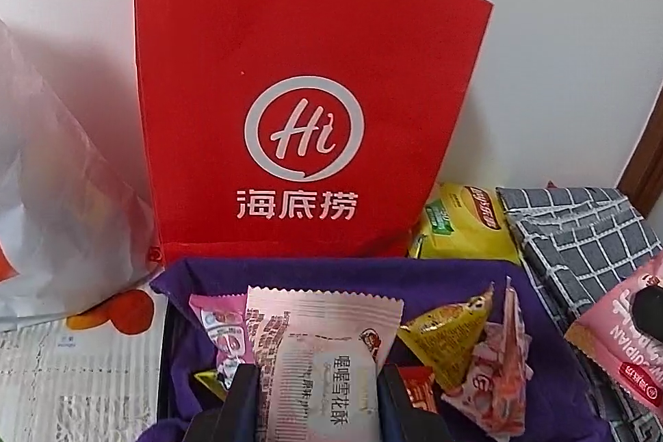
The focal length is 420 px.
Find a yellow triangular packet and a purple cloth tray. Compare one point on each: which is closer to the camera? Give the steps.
Yellow triangular packet: at (449, 343), depth: about 31.3 cm
Purple cloth tray: at (213, 280), depth: about 34.6 cm
Depths: 31.3 < 34.6
Closer: yellow triangular packet
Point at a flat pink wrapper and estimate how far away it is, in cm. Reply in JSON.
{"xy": [323, 388], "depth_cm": 10.9}
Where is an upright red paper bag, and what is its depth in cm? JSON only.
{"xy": [302, 103], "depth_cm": 26.4}
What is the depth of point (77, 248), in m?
0.28
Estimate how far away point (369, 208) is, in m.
0.34
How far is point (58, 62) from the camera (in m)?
0.28
